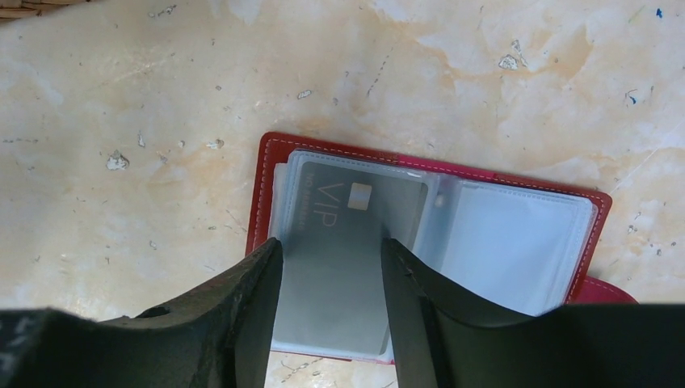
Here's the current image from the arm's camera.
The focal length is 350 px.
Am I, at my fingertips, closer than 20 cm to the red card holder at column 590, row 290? Yep.
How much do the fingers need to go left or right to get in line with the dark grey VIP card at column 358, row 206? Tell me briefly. 1.0 cm to the right, more or less.
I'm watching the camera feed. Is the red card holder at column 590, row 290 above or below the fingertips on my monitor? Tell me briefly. The red card holder at column 590, row 290 appears below the fingertips in the image.
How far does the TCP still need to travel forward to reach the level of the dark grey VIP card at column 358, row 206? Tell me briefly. 1.1 cm forward.
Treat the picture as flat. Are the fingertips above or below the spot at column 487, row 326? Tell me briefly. In the picture, the fingertips are above the spot at column 487, row 326.
